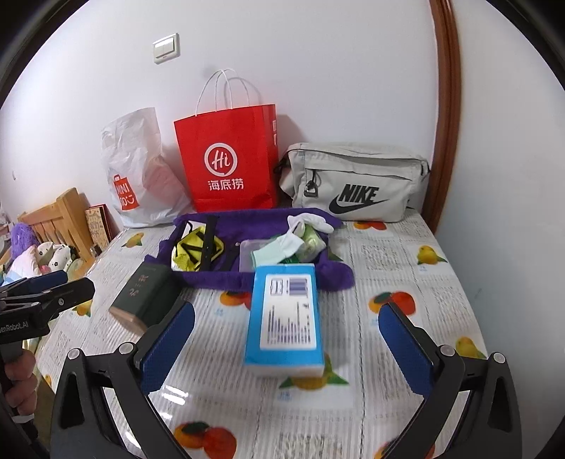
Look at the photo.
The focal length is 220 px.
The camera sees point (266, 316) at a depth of 256 millimeters.
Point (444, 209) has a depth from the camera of 561 millimeters.
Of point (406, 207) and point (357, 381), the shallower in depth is point (357, 381).
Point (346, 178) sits 461 millimeters from the camera.
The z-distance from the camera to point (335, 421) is 186 millimeters.
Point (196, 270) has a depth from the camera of 383 millimeters.
